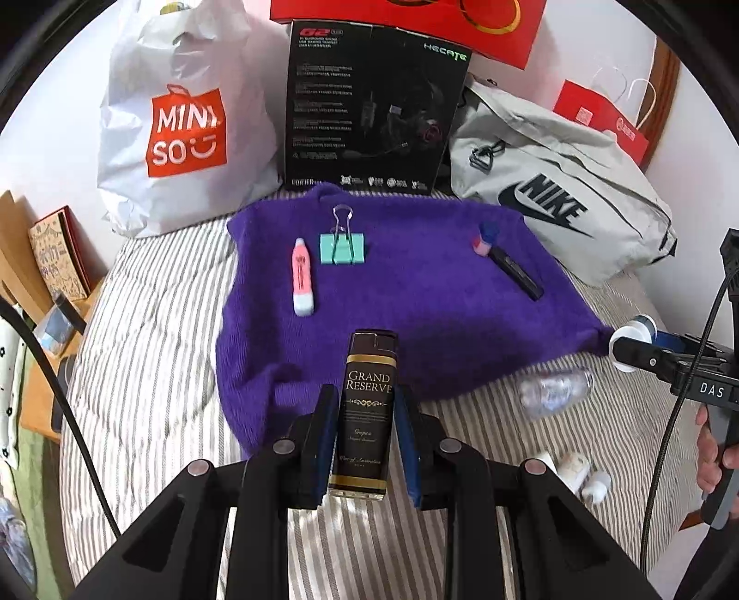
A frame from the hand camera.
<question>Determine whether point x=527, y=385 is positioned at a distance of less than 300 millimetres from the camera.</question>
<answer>Yes.</answer>
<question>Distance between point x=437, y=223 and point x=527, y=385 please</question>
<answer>Around 211 millimetres.</answer>
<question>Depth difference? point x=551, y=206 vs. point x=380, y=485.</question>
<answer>Around 196 millimetres.</answer>
